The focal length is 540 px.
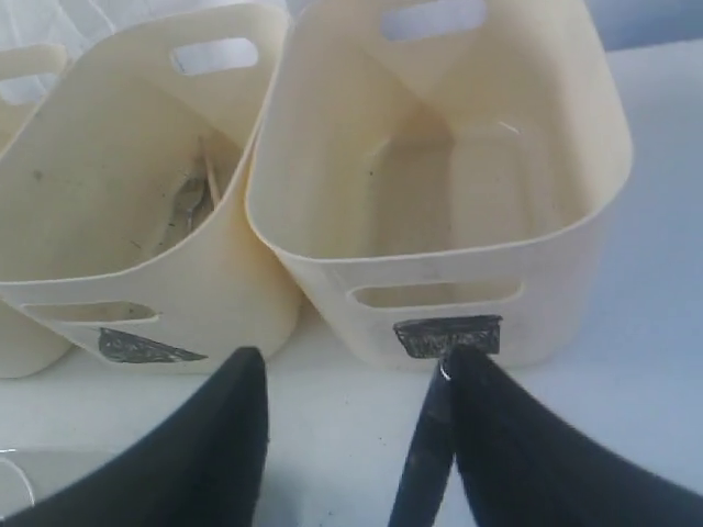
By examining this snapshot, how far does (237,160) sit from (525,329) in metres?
0.32

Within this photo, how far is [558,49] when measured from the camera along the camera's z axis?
347 millimetres

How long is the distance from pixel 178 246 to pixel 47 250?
170mm

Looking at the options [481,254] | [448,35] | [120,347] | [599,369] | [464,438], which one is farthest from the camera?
[448,35]

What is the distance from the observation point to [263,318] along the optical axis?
1.089 feet

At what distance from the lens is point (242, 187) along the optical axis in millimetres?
275

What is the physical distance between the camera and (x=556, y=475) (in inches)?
2.57

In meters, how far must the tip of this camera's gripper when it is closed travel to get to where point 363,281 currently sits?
0.12

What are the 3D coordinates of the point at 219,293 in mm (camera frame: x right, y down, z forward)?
(-71, 28, 291)

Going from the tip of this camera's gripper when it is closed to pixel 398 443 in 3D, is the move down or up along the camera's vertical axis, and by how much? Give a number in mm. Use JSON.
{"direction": "down", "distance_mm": 82}

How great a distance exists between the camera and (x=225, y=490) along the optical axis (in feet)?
0.28

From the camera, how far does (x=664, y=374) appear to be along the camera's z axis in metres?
0.30

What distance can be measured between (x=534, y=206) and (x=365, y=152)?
0.14 meters

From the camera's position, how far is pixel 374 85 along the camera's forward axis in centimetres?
43.2

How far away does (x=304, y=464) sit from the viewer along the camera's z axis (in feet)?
1.04

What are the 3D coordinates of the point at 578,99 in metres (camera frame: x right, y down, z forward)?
(0.127, -0.079, 0.305)

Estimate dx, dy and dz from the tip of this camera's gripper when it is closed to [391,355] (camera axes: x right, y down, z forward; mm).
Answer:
(23, 34, 202)

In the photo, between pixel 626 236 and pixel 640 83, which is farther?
pixel 640 83

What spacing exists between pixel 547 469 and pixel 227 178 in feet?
1.49

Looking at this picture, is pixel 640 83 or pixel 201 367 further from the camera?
pixel 640 83

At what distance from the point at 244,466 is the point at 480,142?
0.38 meters

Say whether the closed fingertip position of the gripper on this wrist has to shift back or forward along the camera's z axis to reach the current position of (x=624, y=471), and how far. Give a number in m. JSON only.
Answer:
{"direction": "back", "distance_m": 0.055}

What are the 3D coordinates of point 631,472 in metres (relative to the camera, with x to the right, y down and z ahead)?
(0.033, 0.028, 0.065)

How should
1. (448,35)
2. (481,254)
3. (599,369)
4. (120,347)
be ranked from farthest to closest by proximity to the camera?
(448,35) → (120,347) → (599,369) → (481,254)

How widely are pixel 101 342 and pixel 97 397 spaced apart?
7.5 centimetres

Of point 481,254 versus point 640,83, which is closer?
point 481,254

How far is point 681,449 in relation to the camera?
0.894ft
